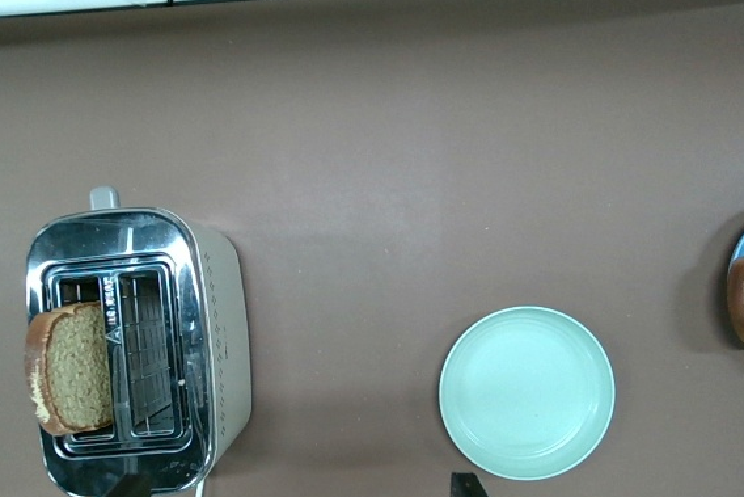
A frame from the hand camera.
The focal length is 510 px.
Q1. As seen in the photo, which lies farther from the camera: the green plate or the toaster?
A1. green plate

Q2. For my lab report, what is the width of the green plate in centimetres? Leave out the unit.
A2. 20.1

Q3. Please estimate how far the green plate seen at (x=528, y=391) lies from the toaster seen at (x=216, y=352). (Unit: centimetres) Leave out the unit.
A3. 36.5

